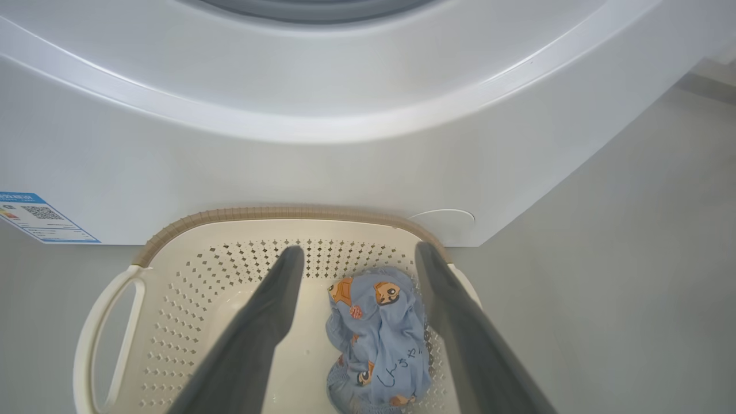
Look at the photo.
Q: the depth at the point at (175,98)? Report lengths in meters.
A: The camera is 0.192 meters from the point at (175,98).
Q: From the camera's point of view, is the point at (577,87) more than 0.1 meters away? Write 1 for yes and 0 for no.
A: 1
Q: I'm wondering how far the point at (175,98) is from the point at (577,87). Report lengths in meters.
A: The distance is about 0.290 meters.
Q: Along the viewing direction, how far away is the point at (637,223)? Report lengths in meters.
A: It's about 0.561 meters away.
